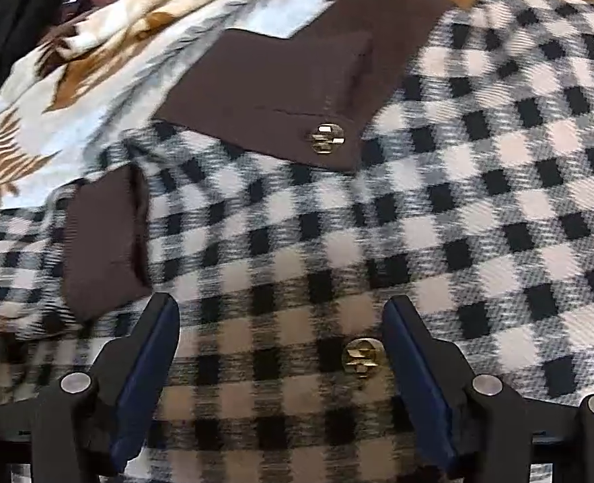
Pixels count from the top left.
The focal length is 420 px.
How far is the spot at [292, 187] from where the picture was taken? I'd say 19.9 cm.
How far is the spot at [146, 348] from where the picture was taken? I'd say 9.3 cm.
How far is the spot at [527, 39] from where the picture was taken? I'd say 16.6 cm.
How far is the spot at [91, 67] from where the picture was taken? I'd say 37.3 cm.
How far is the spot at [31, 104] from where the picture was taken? I'd say 37.1 cm.
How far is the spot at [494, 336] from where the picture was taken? I'd say 13.7 cm.
